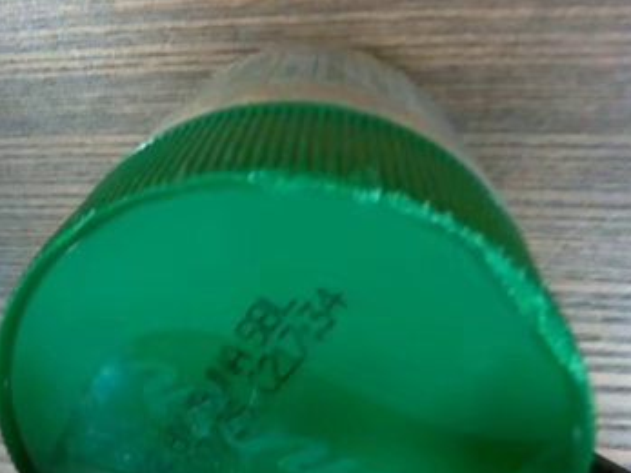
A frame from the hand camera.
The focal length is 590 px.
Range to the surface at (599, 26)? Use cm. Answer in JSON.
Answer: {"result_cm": 12.4}
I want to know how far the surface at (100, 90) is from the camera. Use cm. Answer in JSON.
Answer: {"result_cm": 13.2}
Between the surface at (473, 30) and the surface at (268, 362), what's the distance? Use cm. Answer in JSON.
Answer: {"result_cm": 8.7}
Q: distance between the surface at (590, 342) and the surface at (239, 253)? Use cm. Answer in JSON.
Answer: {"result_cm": 11.9}
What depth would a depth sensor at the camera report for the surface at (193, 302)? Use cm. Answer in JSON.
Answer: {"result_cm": 6.7}
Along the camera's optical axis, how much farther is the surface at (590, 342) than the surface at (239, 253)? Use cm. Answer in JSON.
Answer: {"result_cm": 9.0}
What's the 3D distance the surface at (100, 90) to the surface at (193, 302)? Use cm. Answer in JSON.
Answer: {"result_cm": 8.5}
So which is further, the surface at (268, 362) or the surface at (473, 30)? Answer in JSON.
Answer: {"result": "surface at (473, 30)"}
